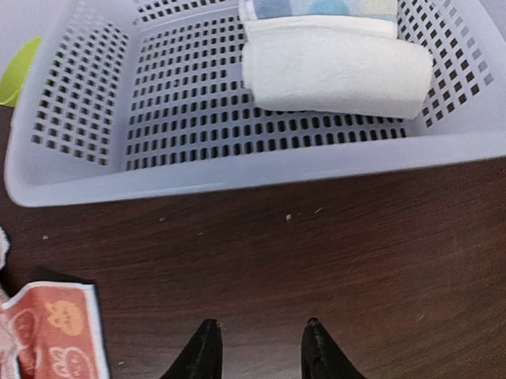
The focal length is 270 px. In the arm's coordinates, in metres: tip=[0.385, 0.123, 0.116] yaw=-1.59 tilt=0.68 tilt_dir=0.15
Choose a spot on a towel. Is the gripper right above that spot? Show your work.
Towel: pixel (308, 67)
Spot straight below the gripper: (280, 294)
Gap right in the picture ≈ 0.030 m
Gap up in the picture ≈ 0.151 m
Picture right, in the arm's axes = (cos(yaw), sin(yaw)) = (cos(-1.59), sin(-1.59)) = (-0.019, -1.000)
Picture up, in the arm's axes = (-sin(yaw), cos(yaw)) = (1.000, -0.019)
Move = gap right × picture right + gap up × picture up = 0.030 × (-0.019, -1.000) + 0.151 × (1.000, -0.019) = (0.150, -0.033) m
New position = tip + move = (0.385, 0.123) + (0.150, -0.033) = (0.535, 0.090) m
Distance to move = √(0.150² + (-0.033)²) = 0.154 m
Lined up (within 0.02 m)? 0.154 ≥ 0.02, so no
